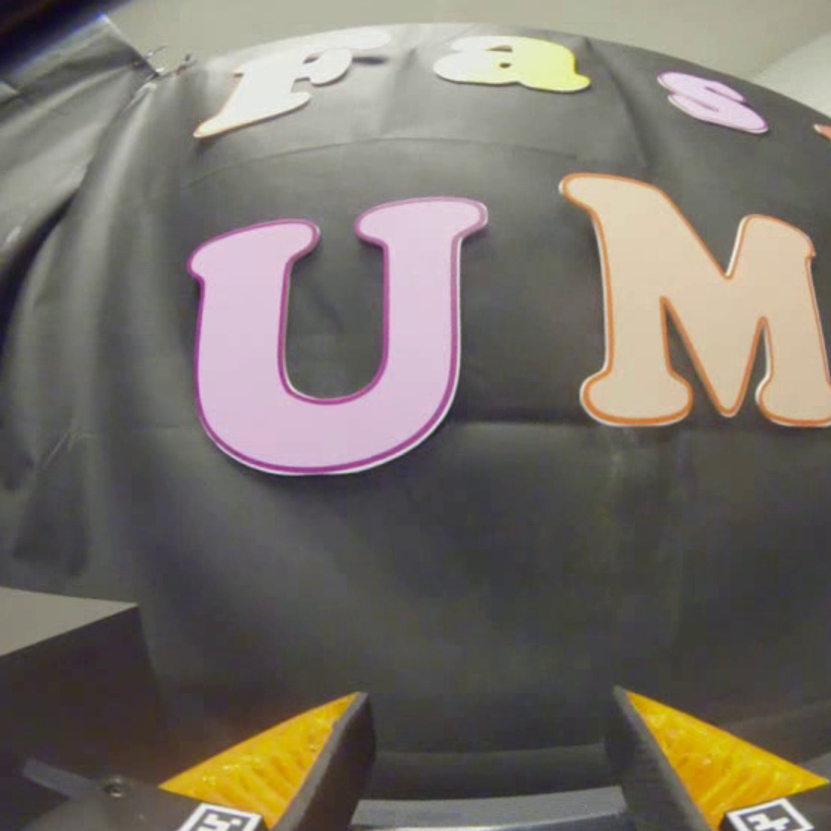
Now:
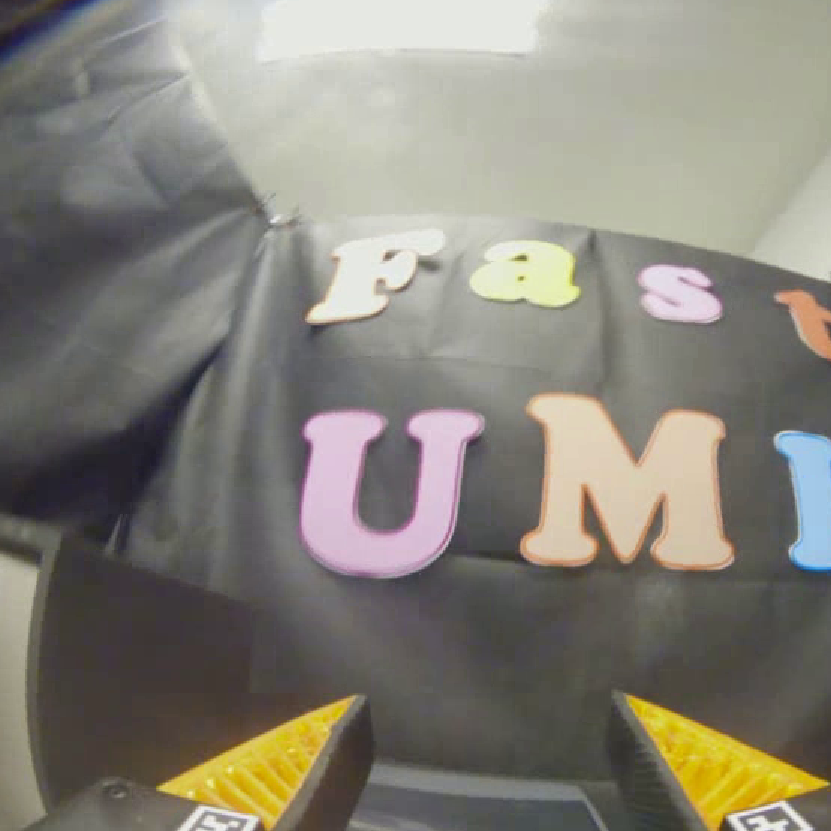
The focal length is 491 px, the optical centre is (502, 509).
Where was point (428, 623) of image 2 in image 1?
[429, 538]
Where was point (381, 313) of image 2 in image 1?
[302, 107]
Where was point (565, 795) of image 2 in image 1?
hidden
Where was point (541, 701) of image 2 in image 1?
[621, 633]
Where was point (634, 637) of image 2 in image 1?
[737, 526]
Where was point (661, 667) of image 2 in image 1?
[769, 566]
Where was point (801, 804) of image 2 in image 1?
on the gripper
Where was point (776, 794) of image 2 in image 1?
on the gripper
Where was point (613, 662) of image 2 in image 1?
[713, 565]
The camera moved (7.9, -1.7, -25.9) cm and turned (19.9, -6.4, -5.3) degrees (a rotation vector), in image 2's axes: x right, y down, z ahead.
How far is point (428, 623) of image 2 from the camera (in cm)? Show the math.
Same point in image 1: (429, 538)
Lens distortion: too large to triangulate
Depth by eye ≈ 62.2 cm
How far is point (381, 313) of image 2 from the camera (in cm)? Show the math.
Same point in image 1: (302, 107)
Lens distortion: too large to triangulate
Depth by eye ≈ 83.0 cm
